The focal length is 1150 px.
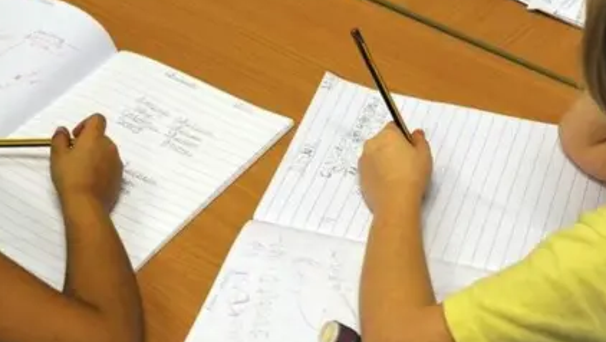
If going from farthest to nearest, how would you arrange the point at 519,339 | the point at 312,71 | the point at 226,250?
the point at 312,71 > the point at 226,250 > the point at 519,339

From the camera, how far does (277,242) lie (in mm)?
935

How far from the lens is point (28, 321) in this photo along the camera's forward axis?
2.71 feet

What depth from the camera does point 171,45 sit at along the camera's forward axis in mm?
1147

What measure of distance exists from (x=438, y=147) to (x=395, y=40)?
0.56 feet

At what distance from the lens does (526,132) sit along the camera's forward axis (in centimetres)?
105

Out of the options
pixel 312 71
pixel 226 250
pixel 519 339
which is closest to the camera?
pixel 519 339

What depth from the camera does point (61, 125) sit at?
106cm

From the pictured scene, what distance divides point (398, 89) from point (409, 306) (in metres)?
0.31

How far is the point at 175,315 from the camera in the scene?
0.88m

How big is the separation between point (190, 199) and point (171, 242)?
5 centimetres

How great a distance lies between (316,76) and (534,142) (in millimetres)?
216

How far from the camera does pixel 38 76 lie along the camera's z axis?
1102 mm

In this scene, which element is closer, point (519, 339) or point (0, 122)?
point (519, 339)

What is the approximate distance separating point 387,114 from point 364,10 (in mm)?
173

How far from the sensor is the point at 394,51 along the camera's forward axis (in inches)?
45.0

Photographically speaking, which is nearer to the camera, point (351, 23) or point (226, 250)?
point (226, 250)

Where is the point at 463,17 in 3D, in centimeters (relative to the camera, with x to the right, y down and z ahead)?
(17, -16, 119)

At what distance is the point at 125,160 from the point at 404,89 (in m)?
0.27

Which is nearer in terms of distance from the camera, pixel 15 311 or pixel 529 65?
pixel 15 311

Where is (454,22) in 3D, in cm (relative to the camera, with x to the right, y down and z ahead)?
(16, -15, 119)

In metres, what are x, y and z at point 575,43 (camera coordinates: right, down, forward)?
(0.27, -0.13, 1.16)

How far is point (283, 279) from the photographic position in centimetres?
90
